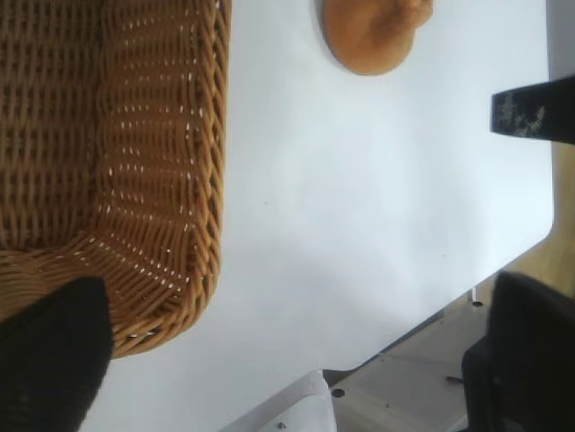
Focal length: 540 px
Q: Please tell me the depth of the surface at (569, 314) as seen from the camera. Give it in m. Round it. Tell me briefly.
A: About 0.10 m.
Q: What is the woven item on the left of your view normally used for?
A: Holding or carrying things
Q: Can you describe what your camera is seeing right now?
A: I see a brown woven basket on the left of a white tabletop, a rounded orange-brown object near the top edge, and dark gripper parts at the sides of the view.
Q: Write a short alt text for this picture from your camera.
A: A wicker basket and a rounded orange-brown object on a white table.
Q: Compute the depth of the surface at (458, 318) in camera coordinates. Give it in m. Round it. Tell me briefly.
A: Its depth is about 1.86 m.
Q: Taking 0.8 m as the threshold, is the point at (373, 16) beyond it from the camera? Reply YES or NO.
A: NO
